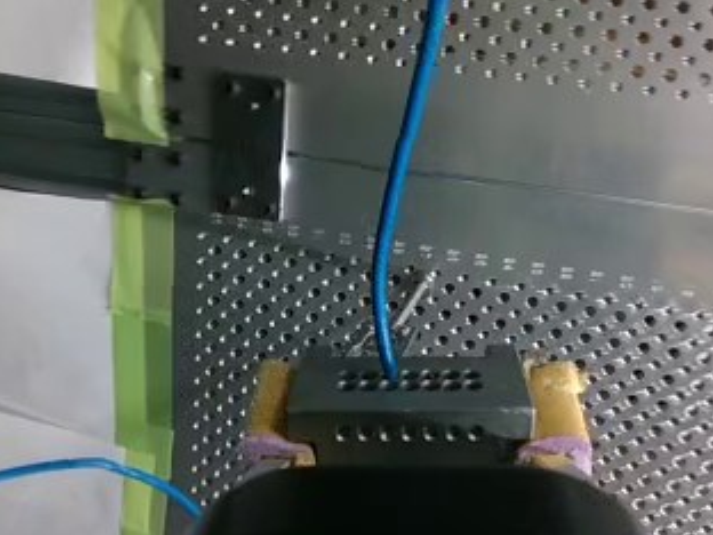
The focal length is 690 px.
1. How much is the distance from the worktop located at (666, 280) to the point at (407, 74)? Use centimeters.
22.2 cm.
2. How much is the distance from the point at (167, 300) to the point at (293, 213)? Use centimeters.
12.9 cm.
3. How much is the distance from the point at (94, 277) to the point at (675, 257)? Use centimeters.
43.6 cm.
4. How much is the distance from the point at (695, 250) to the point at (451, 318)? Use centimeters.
17.2 cm.
